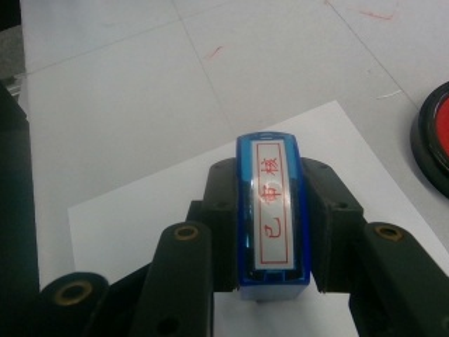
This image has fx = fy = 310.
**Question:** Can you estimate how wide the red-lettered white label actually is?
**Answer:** Edge to edge, the red-lettered white label spans 1.0 cm.

